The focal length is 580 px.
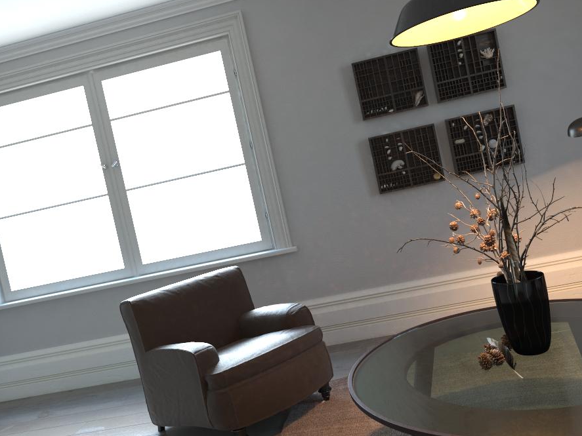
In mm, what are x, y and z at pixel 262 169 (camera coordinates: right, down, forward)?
(-215, -362, 4324)

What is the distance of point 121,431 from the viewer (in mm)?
3517

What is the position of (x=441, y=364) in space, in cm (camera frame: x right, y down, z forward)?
(55, 53, 215)

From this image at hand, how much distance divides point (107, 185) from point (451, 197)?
103 inches

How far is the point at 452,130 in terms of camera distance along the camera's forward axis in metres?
4.08

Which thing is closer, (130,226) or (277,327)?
(277,327)

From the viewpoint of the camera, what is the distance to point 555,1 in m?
3.99

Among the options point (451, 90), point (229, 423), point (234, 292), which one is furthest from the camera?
point (451, 90)

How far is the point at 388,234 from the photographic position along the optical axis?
427 centimetres

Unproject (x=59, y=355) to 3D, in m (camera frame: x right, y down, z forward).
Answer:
(-1.85, 1.10, 4.65)

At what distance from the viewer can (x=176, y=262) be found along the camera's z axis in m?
4.53

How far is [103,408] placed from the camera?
4.02 meters

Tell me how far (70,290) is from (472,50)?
11.6 feet

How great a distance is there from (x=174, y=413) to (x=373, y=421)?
104 cm

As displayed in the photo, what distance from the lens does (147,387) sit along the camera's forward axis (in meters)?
3.30

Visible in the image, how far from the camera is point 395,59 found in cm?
413

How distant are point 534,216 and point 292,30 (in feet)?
7.16

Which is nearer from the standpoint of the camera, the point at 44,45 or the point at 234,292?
the point at 234,292

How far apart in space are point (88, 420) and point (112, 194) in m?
1.67

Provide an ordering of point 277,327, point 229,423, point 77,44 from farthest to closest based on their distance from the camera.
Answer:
1. point 77,44
2. point 277,327
3. point 229,423

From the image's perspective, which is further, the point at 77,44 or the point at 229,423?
the point at 77,44

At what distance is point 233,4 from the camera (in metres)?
4.25

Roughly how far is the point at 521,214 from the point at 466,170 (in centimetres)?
50
